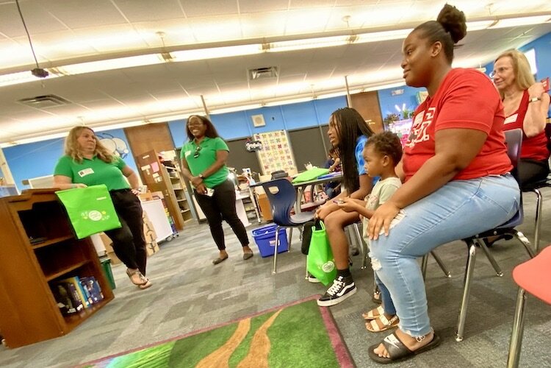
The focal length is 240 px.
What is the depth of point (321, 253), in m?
1.448
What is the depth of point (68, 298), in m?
2.016
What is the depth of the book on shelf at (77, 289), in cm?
205.9
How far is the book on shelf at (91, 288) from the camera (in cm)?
216.2
